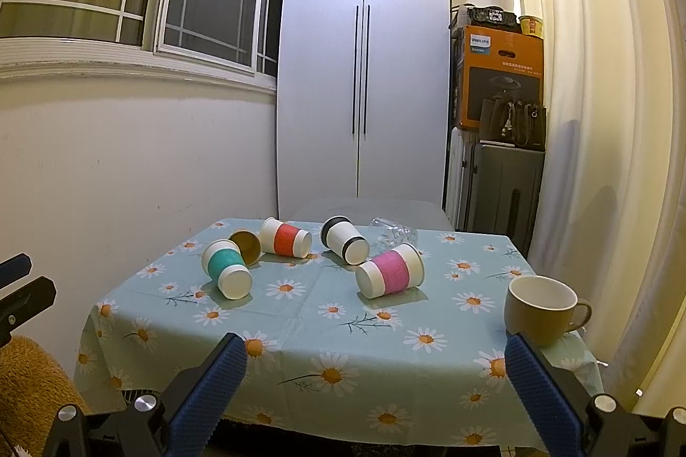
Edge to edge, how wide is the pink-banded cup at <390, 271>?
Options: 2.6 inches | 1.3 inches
2.6 inches
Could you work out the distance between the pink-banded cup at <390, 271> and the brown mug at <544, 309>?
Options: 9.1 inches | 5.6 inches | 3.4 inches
9.1 inches
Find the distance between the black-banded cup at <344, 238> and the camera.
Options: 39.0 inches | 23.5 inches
23.5 inches
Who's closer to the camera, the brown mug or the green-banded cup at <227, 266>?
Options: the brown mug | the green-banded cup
the brown mug
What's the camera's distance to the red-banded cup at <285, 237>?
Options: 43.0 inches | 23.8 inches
23.8 inches
